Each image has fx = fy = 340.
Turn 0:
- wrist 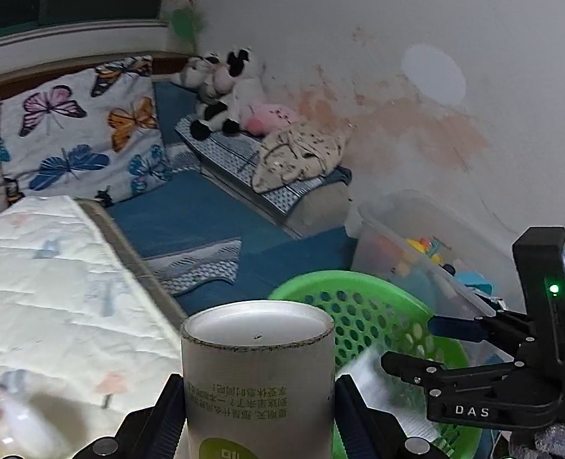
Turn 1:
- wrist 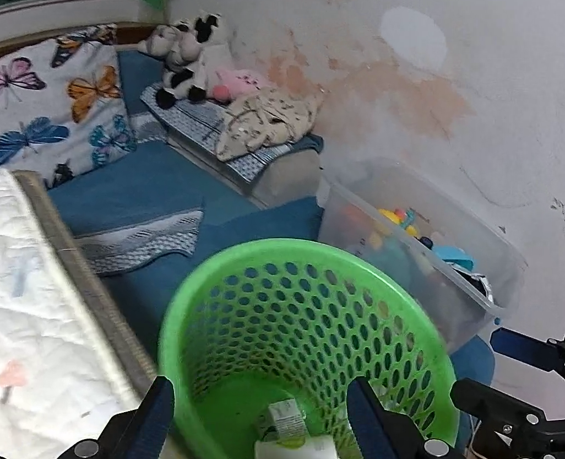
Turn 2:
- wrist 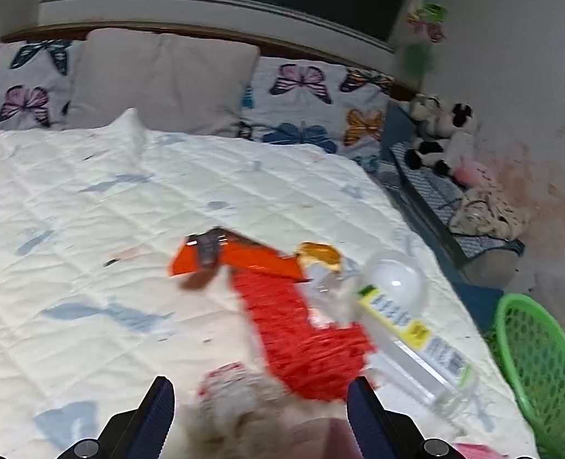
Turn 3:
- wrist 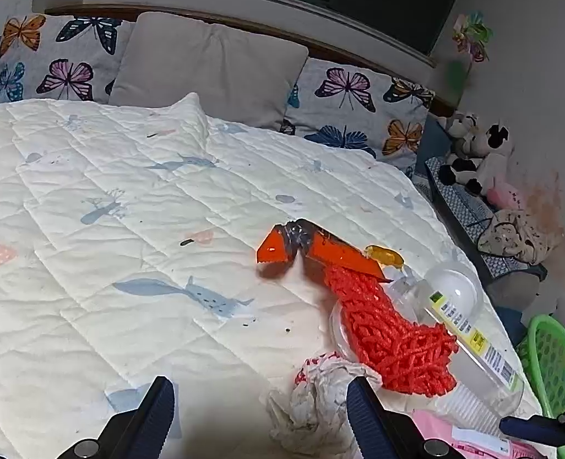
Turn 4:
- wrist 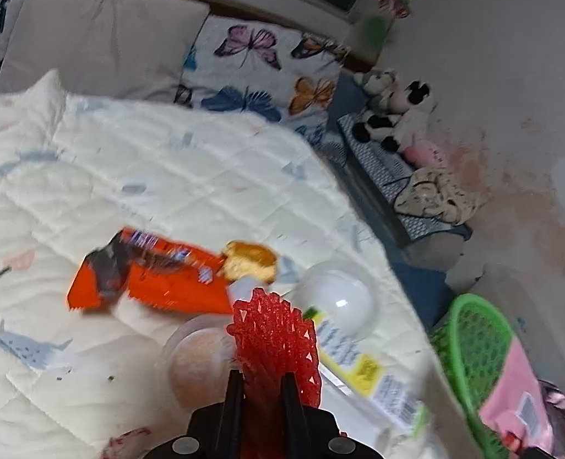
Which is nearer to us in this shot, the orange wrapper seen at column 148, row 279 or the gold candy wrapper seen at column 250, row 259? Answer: the orange wrapper
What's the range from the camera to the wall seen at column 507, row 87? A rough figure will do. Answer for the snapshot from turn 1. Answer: about 60 centimeters
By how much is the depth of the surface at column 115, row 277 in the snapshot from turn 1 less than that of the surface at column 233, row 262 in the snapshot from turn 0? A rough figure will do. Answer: 21 centimeters
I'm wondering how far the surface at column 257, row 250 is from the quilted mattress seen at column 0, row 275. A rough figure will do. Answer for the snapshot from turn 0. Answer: about 69 centimeters
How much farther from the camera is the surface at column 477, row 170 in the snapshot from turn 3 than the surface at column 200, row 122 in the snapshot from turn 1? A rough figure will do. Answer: 16 centimeters
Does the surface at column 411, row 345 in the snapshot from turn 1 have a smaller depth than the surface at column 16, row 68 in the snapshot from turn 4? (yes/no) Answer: yes
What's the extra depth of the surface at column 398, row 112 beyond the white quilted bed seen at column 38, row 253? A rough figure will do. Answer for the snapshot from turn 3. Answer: about 94 centimeters
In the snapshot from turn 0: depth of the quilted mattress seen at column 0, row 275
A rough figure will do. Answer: about 29 centimeters
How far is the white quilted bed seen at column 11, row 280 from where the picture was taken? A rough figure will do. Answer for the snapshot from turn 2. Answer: about 22 centimeters
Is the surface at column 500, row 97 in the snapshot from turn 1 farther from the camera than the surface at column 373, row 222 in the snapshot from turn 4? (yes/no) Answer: no
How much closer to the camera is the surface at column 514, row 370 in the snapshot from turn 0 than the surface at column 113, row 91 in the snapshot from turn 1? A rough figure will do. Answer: 81 centimeters
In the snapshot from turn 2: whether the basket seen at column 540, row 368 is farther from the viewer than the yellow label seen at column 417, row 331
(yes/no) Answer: yes
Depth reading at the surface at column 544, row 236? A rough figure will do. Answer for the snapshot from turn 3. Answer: about 99 centimeters
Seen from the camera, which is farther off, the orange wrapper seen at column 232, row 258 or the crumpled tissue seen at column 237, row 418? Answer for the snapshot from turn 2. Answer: the orange wrapper
